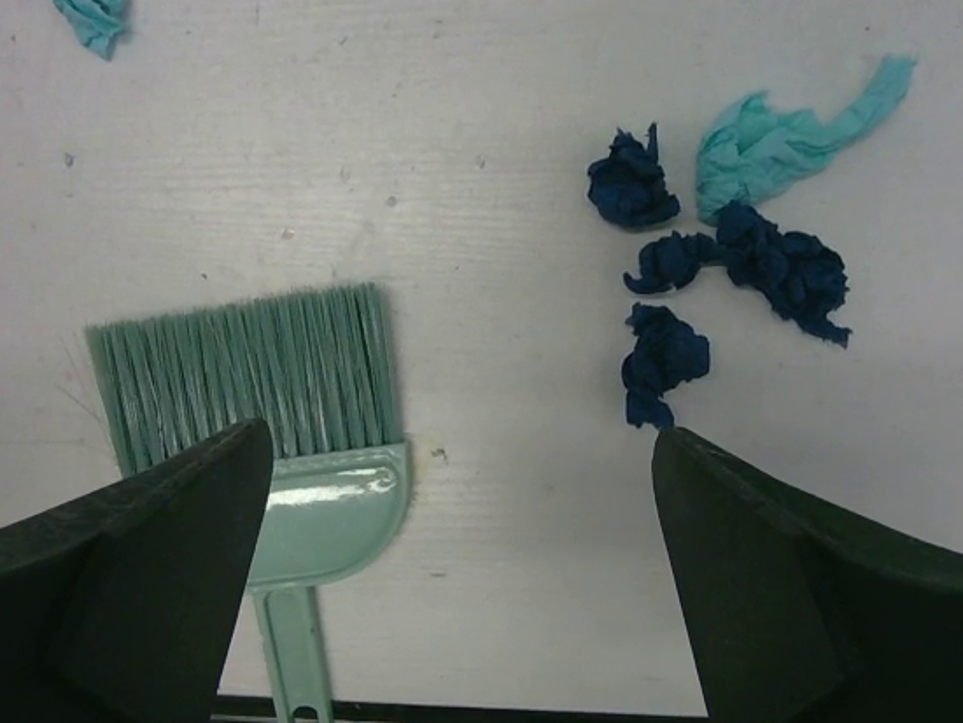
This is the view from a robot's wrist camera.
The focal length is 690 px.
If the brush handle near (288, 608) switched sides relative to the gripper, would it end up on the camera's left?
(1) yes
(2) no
2
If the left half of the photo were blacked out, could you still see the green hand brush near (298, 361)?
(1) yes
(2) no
2
